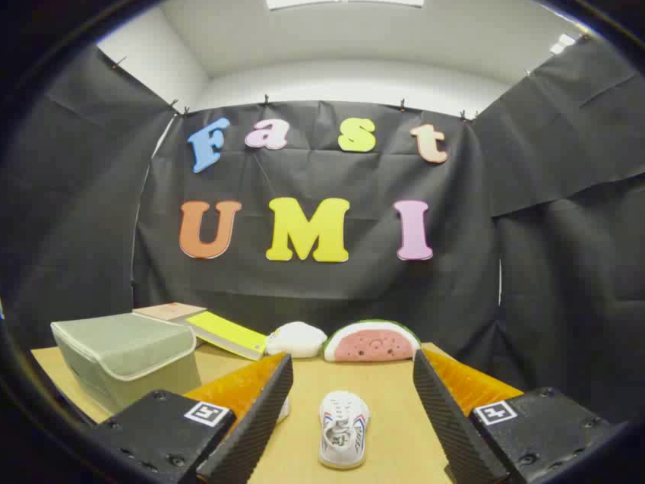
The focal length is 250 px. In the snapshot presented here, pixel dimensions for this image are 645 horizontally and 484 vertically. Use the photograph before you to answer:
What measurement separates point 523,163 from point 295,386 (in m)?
1.174

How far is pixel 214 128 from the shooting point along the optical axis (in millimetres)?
1198

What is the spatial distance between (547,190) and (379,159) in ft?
2.518

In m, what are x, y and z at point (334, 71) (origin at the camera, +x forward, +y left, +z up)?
(1.297, -0.026, 1.366)

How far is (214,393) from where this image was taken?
0.086 meters

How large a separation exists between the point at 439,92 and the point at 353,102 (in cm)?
62.0

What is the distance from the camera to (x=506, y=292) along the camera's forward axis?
82.8cm

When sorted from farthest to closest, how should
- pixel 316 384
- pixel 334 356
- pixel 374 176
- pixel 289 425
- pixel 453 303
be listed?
1. pixel 374 176
2. pixel 453 303
3. pixel 334 356
4. pixel 316 384
5. pixel 289 425

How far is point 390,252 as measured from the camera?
0.994 metres

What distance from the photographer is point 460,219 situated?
0.981 m

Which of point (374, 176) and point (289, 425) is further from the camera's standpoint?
point (374, 176)

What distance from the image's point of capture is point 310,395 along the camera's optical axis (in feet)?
1.349

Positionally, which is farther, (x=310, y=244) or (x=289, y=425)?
(x=310, y=244)

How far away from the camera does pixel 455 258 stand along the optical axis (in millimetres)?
961

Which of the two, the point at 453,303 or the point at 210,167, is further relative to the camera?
the point at 210,167

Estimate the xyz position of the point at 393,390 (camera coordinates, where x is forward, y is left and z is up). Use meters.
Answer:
(0.423, -0.144, -0.371)

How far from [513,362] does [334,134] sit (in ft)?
4.908

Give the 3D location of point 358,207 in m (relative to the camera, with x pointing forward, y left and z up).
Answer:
(1.045, -0.155, 0.171)

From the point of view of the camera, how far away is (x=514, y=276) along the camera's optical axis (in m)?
0.785

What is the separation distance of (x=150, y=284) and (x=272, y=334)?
32.62 inches

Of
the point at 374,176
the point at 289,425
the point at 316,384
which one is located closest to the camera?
the point at 289,425

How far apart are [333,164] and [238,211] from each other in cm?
50.4

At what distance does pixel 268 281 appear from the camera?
1.000 meters
